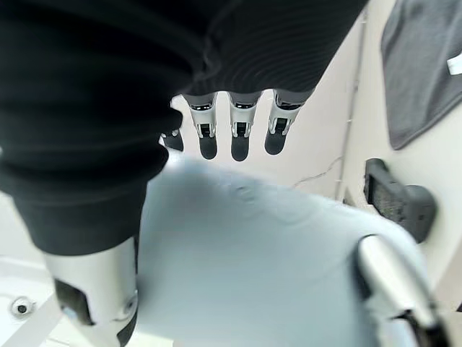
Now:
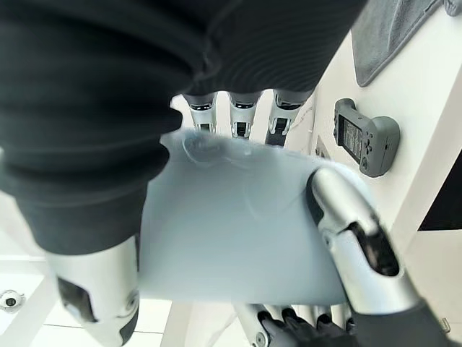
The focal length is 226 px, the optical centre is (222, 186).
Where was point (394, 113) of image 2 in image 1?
[429, 183]
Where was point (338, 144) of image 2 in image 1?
[368, 202]
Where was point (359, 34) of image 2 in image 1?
[392, 99]
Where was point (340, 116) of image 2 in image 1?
[371, 176]
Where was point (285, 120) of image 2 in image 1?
on the gripper
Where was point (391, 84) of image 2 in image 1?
[426, 153]
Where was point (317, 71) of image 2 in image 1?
on the gripper
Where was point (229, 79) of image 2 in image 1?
on the gripper
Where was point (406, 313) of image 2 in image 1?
out of view
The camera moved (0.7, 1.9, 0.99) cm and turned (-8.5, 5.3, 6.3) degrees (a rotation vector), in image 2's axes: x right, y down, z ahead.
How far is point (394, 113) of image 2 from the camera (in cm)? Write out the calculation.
Match in image 1: (429, 183)
Lens distortion: small
With the camera's turn undone = (429, 183) rotated by (8.5, -5.3, -6.3) degrees = (394, 130)
Parallax in y = 130 - 113 = 17 px
Pixels from centre = 130 - 186 = -56 px
Depth = (focal length * move down - pixels from centre * move ahead) / parallax = (226 * 1.9 - (-56) * 0.99) / 17 = (429.4 - (-55.44)) / 17 = 484.84 / 17 = 28.5 cm
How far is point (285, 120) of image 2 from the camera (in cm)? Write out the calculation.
Match in image 1: it moves with the camera, so can't triangulate
Depth by eye ~ 17.2 cm
